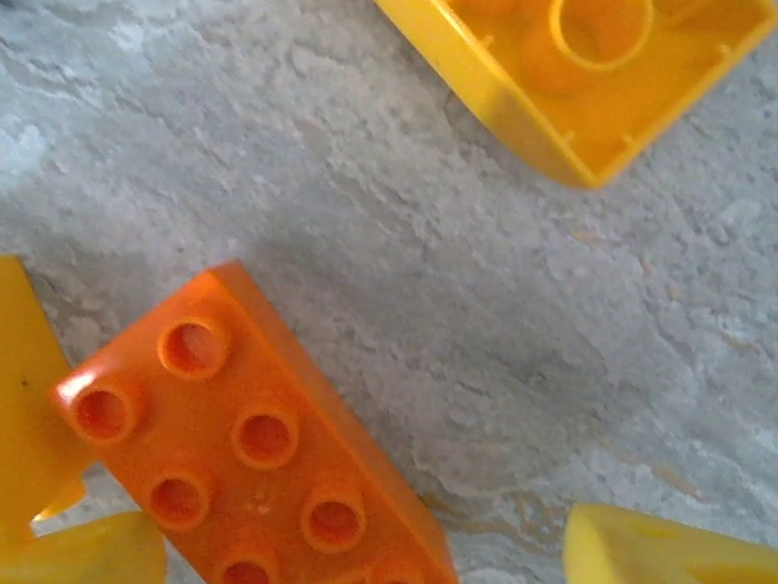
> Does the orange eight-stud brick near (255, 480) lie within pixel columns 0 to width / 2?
yes
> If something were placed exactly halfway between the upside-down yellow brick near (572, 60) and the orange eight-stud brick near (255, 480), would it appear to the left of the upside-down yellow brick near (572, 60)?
yes
